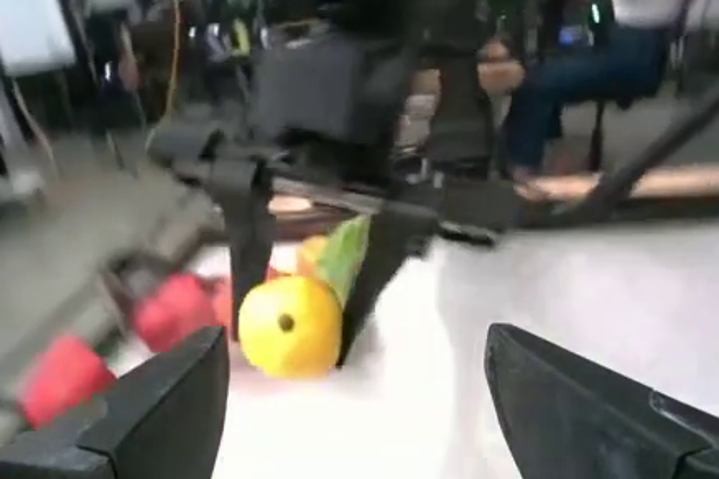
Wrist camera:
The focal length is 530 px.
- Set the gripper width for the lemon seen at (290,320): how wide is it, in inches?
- My estimate is 1.9 inches.
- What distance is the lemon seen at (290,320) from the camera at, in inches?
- The camera is 9.5 inches from the lemon seen at (290,320).
